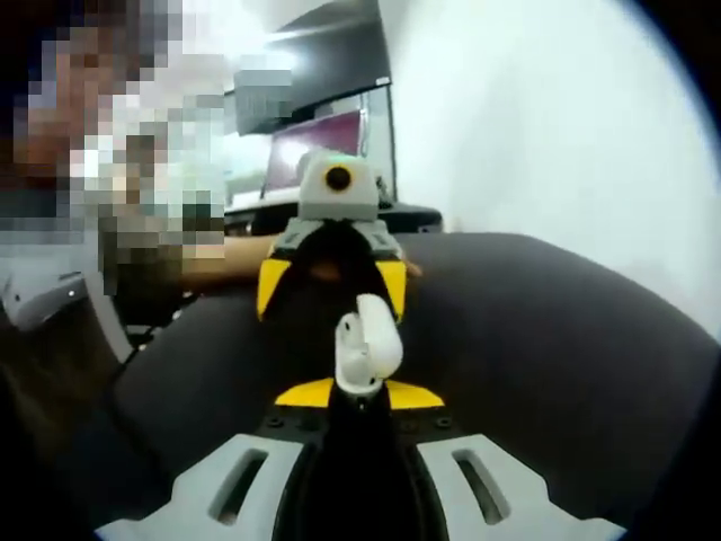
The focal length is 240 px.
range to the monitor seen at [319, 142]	617 mm
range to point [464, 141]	818 mm
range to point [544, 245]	438 mm
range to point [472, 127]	728 mm
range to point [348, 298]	244 mm
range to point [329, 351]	161 mm
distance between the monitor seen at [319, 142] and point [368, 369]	683 mm
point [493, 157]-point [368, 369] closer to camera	point [368, 369]
